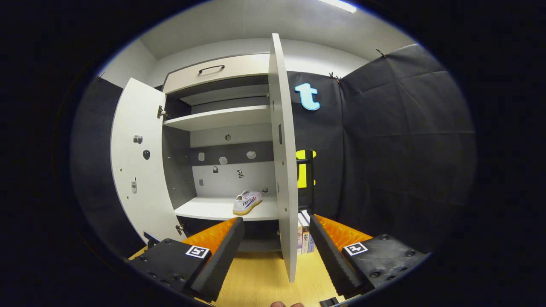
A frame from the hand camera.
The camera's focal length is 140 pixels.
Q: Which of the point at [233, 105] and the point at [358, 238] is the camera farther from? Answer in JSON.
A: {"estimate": "point at [233, 105]"}
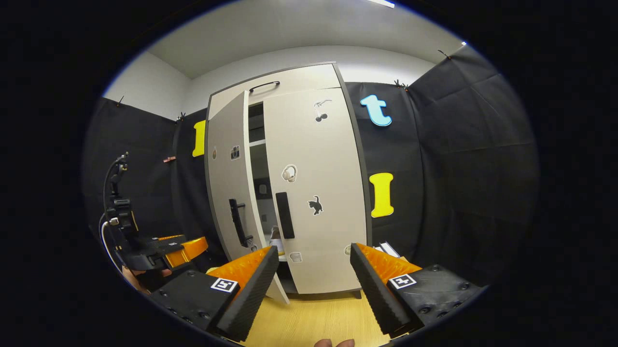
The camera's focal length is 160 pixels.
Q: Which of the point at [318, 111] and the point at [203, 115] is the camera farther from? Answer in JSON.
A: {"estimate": "point at [203, 115]"}
